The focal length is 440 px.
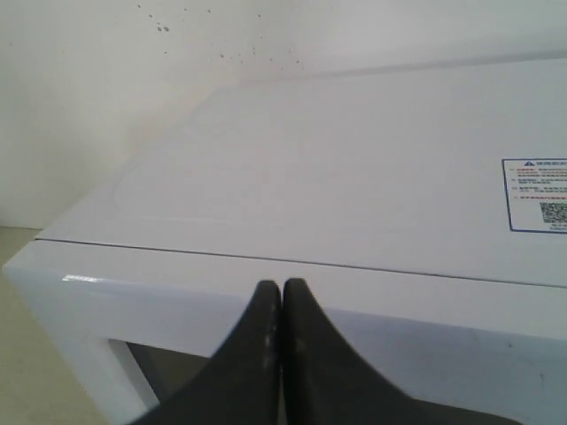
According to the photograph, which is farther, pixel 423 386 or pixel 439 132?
pixel 439 132

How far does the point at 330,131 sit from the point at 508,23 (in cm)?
20.2

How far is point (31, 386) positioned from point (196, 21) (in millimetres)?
458

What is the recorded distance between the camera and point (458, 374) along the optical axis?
17.3 centimetres

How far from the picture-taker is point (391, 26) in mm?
423

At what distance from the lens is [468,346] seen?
16.4 centimetres

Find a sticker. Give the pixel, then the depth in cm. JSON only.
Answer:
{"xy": [536, 196], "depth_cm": 21.1}

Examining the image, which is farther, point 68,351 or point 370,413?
point 68,351

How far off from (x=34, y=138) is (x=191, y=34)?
346mm

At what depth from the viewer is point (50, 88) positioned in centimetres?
60.8

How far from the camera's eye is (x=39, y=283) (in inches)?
9.78

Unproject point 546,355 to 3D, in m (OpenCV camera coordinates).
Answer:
(0.092, 0.056, 0.154)

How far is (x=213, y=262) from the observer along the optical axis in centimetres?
22.2

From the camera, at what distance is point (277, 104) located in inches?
16.20

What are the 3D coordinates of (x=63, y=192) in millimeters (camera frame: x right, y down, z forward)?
(-362, -2, 729)

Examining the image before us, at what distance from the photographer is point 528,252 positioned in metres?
0.182

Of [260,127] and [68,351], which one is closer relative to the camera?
[68,351]

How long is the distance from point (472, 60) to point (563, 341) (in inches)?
12.91
